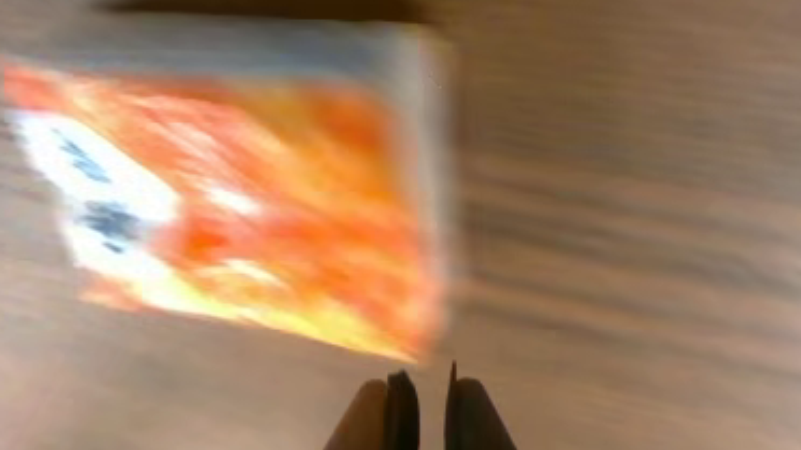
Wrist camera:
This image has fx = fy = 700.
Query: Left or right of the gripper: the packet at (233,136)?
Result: left
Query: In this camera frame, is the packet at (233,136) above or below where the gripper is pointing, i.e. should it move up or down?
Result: up
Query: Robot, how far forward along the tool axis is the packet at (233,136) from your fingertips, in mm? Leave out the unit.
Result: 24
